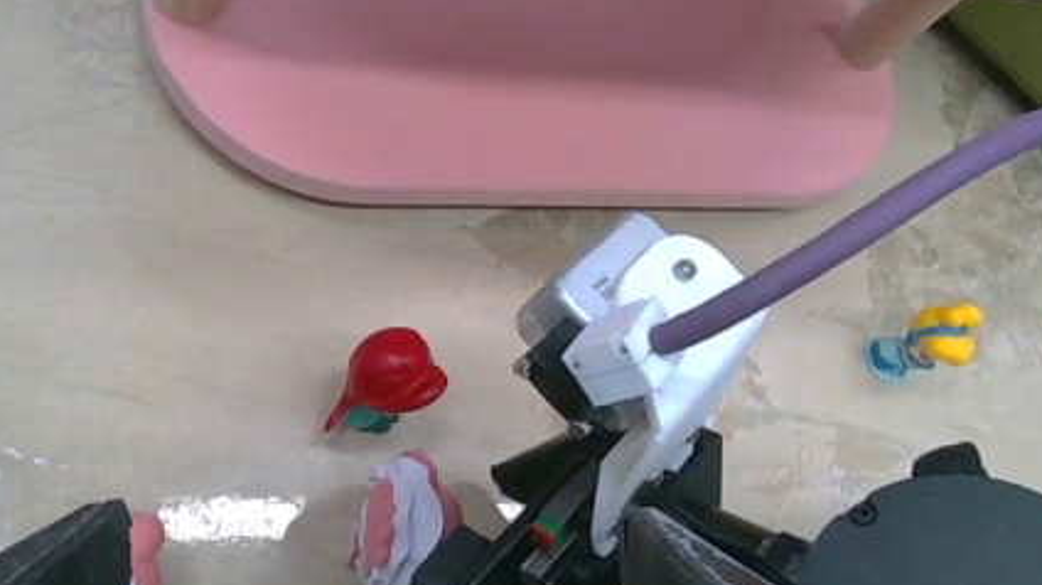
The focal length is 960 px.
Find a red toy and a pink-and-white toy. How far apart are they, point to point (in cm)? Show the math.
Red toy: pixel (394, 377), depth ≈ 35.6 cm
Pink-and-white toy: pixel (411, 512), depth ≈ 32.6 cm
Gap across the image ≈ 4.6 cm
Depth gap = 35.6 - 32.6 = 3.0 cm
Total distance = sqrt(gap across the image^2 + depth gap^2) = sqrt(4.6^2 + 3.0^2) = 5.5 cm
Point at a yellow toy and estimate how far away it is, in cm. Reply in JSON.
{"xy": [940, 335], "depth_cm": 45.4}
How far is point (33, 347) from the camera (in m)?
0.365
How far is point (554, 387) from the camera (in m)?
0.235
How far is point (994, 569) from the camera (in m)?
0.169
